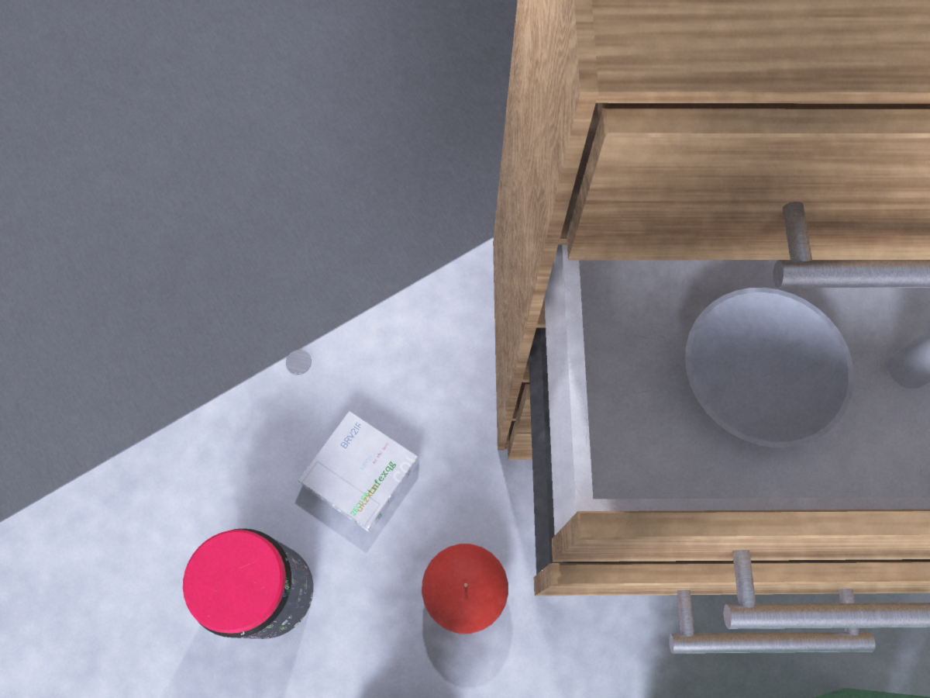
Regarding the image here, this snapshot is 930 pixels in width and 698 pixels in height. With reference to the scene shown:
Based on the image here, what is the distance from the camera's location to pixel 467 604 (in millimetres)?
697

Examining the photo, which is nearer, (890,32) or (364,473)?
(890,32)

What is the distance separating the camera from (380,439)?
2.575 feet

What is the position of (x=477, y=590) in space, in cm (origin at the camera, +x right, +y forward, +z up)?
(1.0, 70.0, -20.3)

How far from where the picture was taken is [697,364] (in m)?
0.470

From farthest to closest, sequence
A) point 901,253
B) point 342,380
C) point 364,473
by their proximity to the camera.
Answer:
point 342,380 → point 364,473 → point 901,253

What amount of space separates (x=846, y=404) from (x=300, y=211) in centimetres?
136.5

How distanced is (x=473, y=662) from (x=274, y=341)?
0.954 metres

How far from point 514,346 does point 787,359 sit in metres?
0.182

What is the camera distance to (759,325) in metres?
0.485

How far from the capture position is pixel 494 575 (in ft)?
2.337

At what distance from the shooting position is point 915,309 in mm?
498

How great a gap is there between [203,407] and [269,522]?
13.3cm

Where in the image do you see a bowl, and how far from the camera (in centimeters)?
(769, 367), 48.0 centimeters

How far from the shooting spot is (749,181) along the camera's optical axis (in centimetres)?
32.1

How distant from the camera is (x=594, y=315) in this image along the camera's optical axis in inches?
19.43

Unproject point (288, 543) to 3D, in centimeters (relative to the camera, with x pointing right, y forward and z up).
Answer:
(-16.5, 77.9, -18.1)

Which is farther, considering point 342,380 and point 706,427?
point 342,380

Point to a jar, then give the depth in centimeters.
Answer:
(247, 585), 63.5 centimeters
